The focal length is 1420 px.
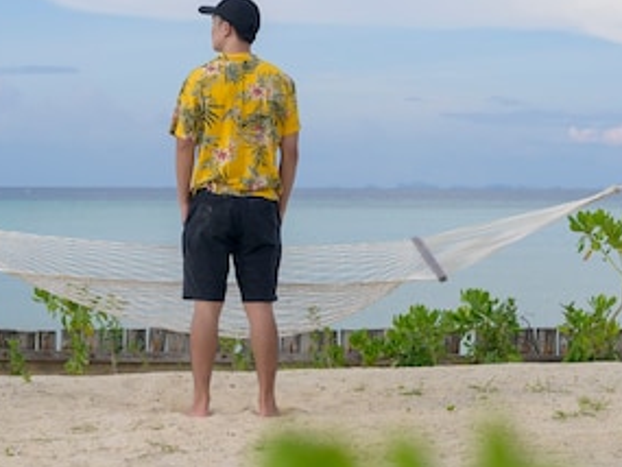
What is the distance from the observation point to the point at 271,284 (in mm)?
4859

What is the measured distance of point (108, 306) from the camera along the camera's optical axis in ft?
17.7

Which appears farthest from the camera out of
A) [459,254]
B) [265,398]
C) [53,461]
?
[459,254]

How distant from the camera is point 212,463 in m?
3.87

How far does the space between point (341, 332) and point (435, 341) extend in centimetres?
67

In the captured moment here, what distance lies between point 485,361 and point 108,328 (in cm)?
174

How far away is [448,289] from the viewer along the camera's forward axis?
19557mm

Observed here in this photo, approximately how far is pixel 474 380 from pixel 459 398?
0.37 m

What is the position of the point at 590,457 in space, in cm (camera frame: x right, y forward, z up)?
(78, 403, -63)

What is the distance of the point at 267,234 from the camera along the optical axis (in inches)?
189

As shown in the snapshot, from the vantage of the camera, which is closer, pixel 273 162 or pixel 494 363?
pixel 273 162

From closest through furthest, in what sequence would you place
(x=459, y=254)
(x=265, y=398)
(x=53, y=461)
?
(x=53, y=461) < (x=265, y=398) < (x=459, y=254)

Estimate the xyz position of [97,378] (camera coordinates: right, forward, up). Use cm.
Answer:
(-85, 559, -58)

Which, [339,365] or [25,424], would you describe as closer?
[25,424]

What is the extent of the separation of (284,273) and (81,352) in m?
1.25

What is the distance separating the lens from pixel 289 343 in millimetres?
6883

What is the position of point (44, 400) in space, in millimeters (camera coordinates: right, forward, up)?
(-964, 5098, -605)

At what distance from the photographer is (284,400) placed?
16.7 ft

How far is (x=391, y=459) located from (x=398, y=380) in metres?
5.22

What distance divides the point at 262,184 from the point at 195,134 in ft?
0.93

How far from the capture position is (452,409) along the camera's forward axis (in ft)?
15.8

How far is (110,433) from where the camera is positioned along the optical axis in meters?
4.35
